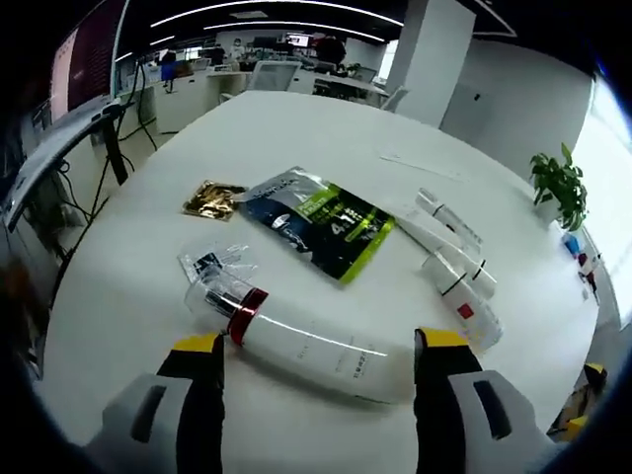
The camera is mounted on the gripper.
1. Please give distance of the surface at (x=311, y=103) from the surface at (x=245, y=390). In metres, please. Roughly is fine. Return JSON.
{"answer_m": 0.79}
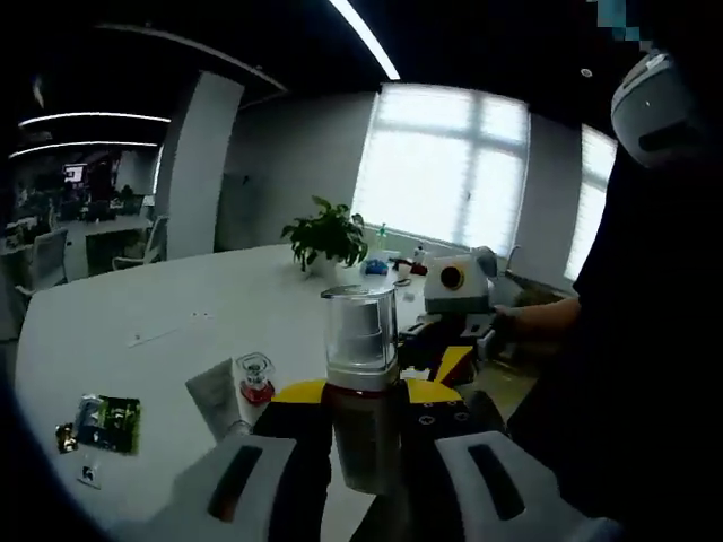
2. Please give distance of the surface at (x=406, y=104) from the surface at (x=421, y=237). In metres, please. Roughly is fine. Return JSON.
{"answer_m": 1.56}
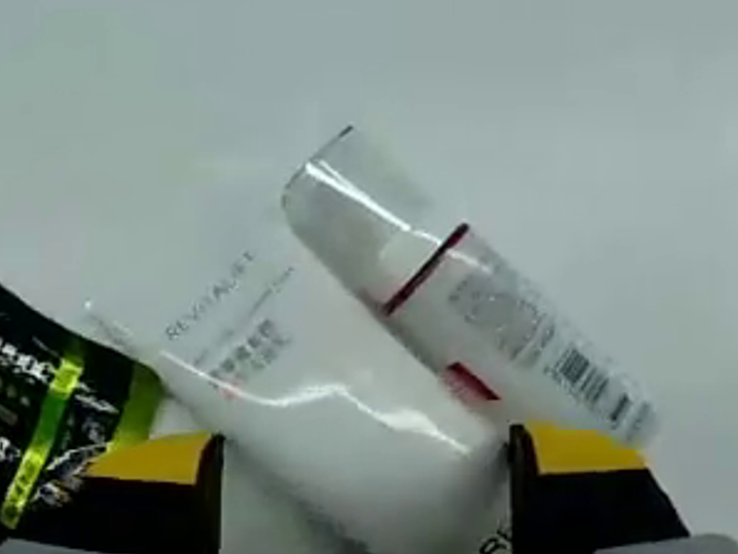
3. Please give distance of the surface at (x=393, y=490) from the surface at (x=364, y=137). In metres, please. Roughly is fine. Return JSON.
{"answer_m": 0.11}
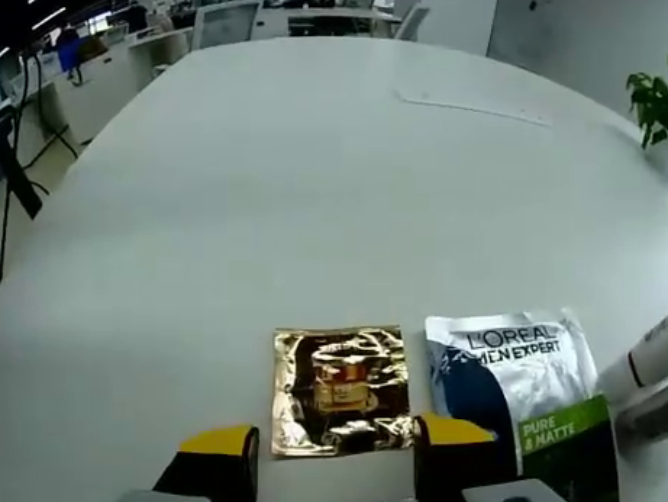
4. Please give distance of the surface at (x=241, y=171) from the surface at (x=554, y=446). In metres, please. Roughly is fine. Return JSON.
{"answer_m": 0.29}
